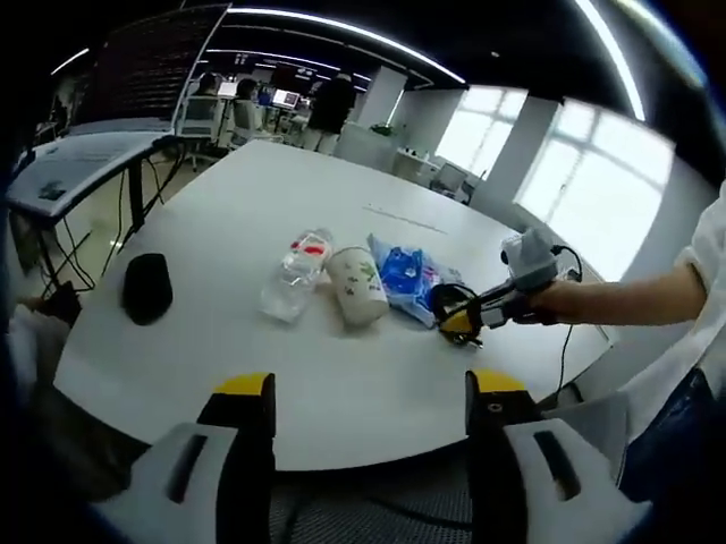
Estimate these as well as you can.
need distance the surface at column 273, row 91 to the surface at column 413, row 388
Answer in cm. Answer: 372.6 centimeters.
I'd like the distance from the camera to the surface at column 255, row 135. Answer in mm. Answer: 1822 millimeters.
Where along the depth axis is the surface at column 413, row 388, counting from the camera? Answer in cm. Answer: 24.6 centimeters.
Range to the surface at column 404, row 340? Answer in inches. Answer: 11.9 inches.
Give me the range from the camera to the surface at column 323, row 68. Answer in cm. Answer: 415.6 centimeters.
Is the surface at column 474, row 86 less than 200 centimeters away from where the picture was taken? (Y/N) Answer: N.
